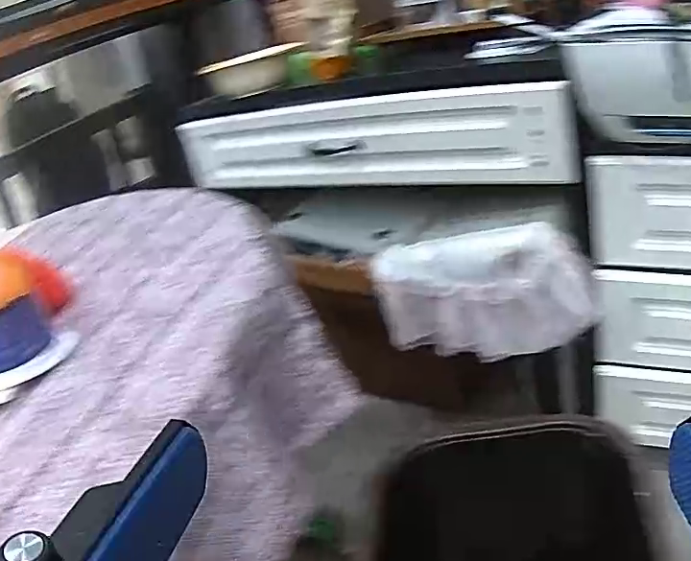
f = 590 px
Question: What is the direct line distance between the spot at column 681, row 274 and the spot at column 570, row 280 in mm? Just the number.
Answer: 169

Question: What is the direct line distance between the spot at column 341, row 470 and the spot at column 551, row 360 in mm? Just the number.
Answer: 486

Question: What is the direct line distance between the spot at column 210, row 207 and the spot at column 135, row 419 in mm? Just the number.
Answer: 334

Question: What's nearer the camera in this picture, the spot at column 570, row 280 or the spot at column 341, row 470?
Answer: spot at column 570, row 280

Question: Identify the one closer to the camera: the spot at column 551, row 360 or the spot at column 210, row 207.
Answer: spot at column 210, row 207

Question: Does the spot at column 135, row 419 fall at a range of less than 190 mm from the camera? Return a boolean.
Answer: false

